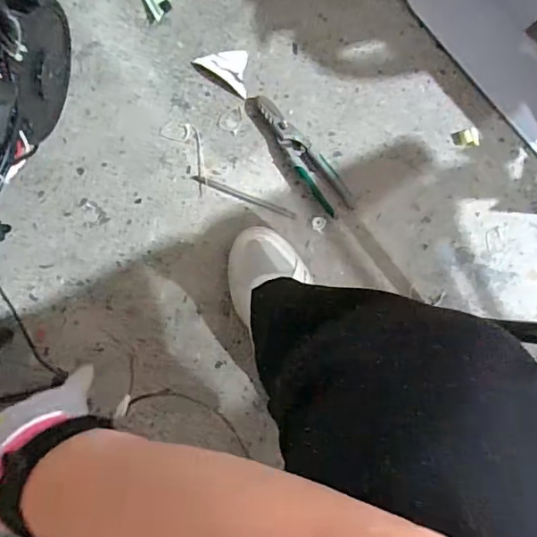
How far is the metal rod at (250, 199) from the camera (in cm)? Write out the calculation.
Opposite edges: (193, 176), (296, 217)
Physical span across the view ~ 14.8 cm
Apparent span = sqrt((296 - 193)**2 + (217 - 176)**2) = 111 px
Focal length ~ 510 px
Depth = focal length * physical span / apparent span = 510 * 14.8 / 111 = 68.0 cm
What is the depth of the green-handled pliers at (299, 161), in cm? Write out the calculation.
Opposite edges: (250, 98), (335, 217)
Physical span across the view ~ 19.8 cm
Apparent span = sqrt((335 - 250)**2 + (217 - 98)**2) = 146 px
Depth = focal length * physical span / apparent span = 510 * 19.8 / 146 = 69.2 cm
